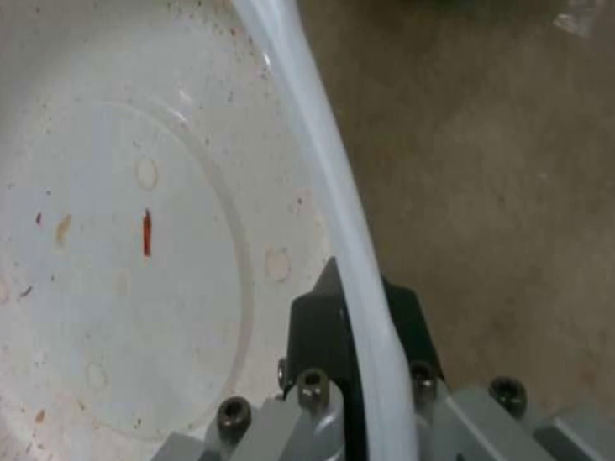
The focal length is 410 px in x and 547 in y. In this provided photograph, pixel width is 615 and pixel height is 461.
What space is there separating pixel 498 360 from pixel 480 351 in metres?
0.031

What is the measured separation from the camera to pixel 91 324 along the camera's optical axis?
19.6cm

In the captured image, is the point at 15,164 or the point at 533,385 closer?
the point at 15,164

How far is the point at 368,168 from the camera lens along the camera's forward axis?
26.53 inches

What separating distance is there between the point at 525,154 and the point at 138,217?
2.044 feet

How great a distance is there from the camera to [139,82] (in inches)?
7.07

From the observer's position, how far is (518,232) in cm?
64.5

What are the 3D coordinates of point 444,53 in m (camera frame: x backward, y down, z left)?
(-0.658, -0.211, -0.217)

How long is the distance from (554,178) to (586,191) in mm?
49

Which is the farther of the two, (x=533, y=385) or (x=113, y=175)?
(x=533, y=385)

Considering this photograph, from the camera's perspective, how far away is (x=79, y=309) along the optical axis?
196 millimetres

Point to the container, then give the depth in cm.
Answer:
(95, 223), 19.2 cm

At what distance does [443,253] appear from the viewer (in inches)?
25.91

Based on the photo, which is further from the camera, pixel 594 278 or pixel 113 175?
pixel 594 278

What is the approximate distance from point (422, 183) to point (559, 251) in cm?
22.7

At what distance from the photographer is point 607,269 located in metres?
0.629

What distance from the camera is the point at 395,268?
666 millimetres

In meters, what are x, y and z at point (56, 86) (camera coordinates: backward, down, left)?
(-0.185, -0.048, 0.111)
